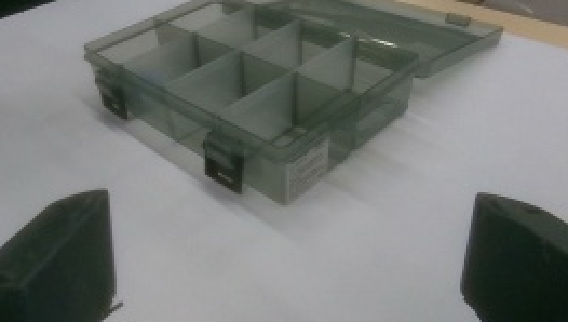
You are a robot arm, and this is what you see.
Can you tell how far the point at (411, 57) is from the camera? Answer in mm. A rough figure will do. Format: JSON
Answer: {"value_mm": 312}
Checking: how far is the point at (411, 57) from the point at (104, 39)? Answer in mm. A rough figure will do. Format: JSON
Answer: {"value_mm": 218}
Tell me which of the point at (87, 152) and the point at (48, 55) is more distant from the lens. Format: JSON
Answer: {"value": "point at (48, 55)"}
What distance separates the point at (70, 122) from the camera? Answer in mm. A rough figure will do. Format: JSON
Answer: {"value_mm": 330}
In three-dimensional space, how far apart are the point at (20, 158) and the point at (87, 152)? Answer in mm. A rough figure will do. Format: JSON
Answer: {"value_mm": 45}
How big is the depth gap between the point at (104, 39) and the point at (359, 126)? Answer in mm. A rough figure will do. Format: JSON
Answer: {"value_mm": 87}
